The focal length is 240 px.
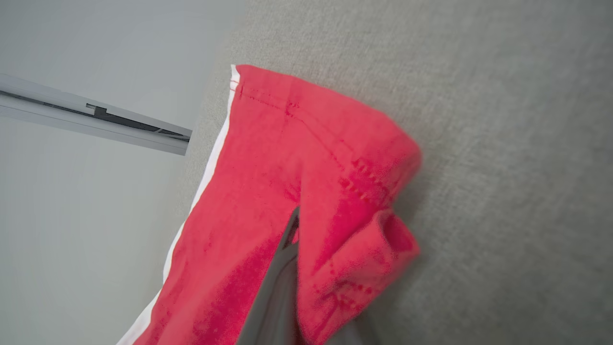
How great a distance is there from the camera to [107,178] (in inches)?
21.63

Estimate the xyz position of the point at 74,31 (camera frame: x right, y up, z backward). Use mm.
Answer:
(-429, 298, -412)

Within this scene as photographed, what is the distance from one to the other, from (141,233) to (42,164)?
0.27 meters

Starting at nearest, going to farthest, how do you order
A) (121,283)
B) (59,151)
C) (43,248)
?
(59,151), (43,248), (121,283)

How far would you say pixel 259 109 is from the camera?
0.16 meters

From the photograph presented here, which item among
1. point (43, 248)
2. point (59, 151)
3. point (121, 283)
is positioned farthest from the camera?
point (121, 283)

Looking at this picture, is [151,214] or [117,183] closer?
[117,183]

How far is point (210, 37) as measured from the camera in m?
0.53

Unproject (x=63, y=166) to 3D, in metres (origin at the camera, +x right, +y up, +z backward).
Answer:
(-0.527, 0.056, -0.495)

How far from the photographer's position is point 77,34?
0.42m

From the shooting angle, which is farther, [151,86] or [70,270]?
[70,270]

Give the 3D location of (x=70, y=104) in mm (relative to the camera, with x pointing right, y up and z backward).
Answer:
(-480, 178, -462)

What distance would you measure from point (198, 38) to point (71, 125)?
0.33 m

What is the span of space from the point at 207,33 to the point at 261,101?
1.669 ft

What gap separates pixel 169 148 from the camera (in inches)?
23.55

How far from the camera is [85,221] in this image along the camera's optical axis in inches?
22.21

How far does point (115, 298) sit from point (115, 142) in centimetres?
48.3

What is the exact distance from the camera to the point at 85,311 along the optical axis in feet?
2.16

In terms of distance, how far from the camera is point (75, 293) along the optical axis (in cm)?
62.3

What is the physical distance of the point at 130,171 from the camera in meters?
0.57

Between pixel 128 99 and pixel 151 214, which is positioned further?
pixel 151 214

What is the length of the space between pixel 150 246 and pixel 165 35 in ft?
1.81

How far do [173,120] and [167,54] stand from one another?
0.14 meters
